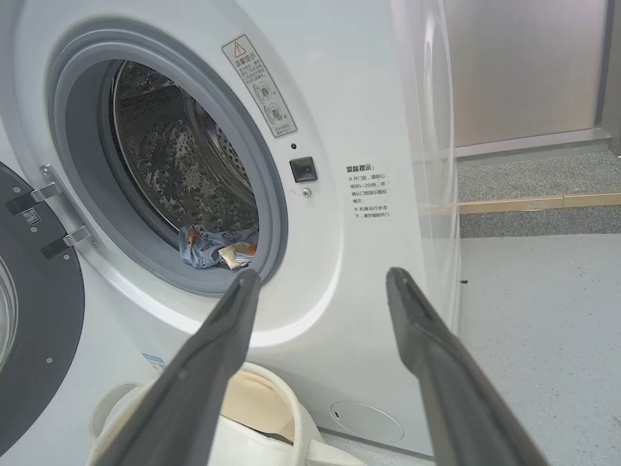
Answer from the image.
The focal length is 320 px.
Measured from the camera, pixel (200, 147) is 0.76 meters away.
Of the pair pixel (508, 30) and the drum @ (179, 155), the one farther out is pixel (508, 30).
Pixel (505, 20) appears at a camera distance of 0.90 meters.
